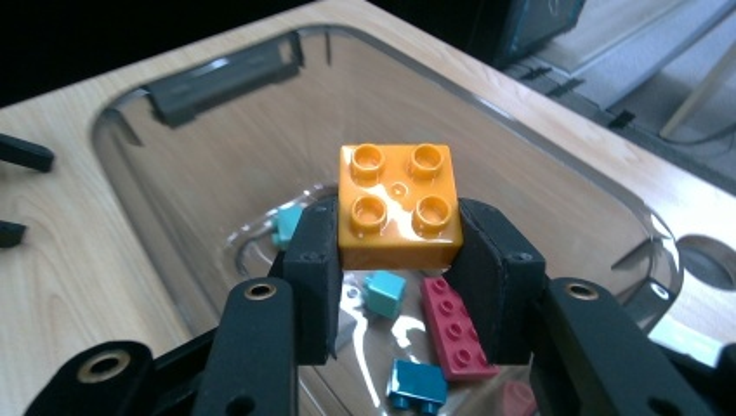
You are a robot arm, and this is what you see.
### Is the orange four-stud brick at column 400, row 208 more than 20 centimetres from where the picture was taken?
No.

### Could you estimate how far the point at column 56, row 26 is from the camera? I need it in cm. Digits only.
76.4

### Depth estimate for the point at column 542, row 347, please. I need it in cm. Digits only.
6.9

